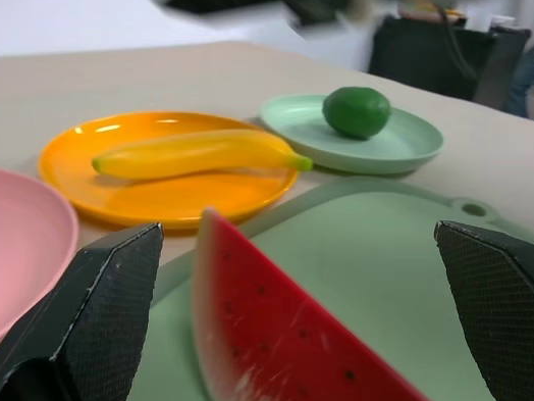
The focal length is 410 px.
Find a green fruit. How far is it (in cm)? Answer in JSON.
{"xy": [356, 111], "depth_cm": 40.3}
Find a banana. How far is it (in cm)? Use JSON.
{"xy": [198, 151], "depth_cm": 31.4}
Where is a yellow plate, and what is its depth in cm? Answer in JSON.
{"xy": [173, 194], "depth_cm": 30.4}
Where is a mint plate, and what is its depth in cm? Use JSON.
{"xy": [417, 142], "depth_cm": 42.7}
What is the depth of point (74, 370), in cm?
5.9
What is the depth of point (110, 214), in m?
0.246
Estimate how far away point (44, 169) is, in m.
0.281
